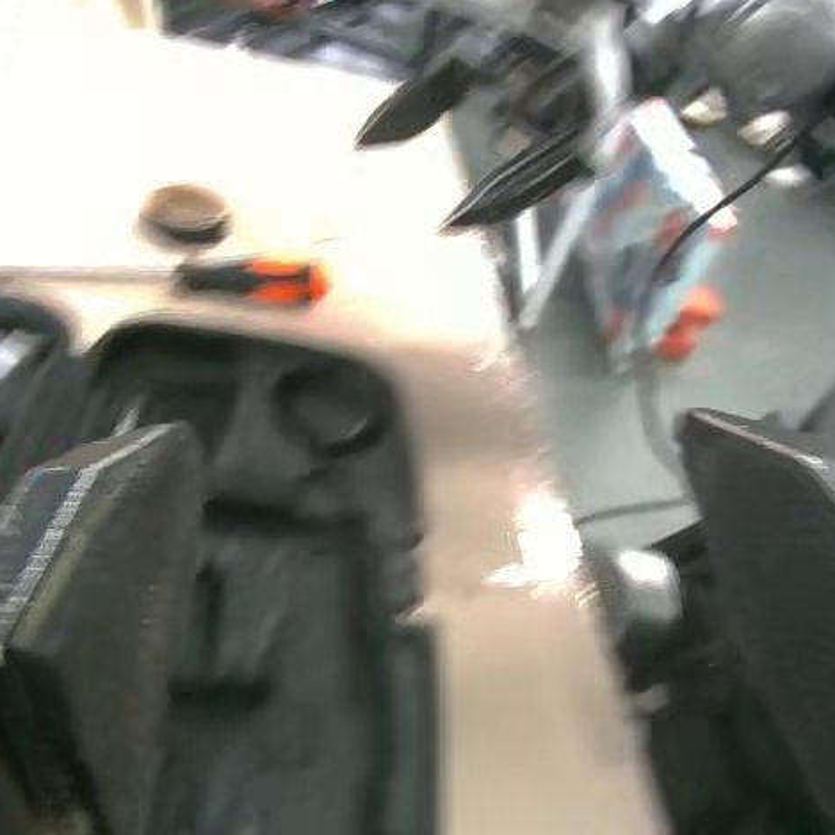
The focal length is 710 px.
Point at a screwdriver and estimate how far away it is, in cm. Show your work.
Pixel: (269, 282)
Opposite edges: (177, 281), (328, 281)
Size in the image = 328 - 177 = 151 px
Real size ~ 8.2 cm
Distance = focal length * real size / size in the image = 710 * 8.2 / 151 = 38.6 cm
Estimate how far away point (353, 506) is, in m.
0.281
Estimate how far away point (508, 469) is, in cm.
34.3
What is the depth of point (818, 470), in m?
0.073
